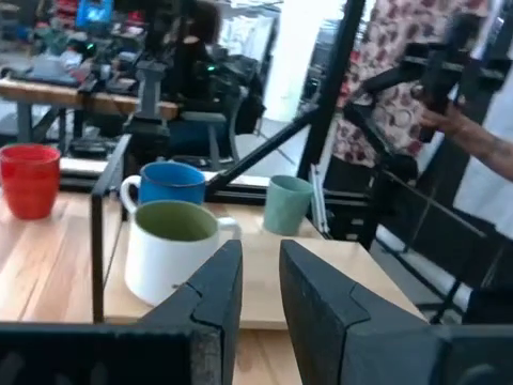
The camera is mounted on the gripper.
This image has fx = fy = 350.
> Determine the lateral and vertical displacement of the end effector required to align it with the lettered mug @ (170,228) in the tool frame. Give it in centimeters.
Move 8.6 cm to the left and 12.2 cm down.
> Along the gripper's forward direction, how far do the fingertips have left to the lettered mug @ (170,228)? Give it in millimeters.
About 278 mm, forward only.
